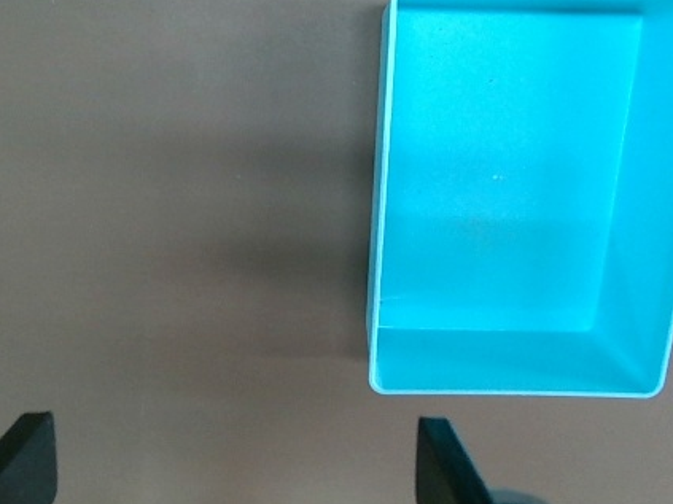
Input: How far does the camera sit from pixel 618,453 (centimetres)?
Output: approximately 67.1cm
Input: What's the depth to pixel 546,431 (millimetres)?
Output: approximately 657mm
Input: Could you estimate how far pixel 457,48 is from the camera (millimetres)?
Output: approximately 528mm
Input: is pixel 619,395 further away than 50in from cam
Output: no
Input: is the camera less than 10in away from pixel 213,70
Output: no
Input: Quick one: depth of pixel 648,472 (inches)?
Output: approximately 26.8in
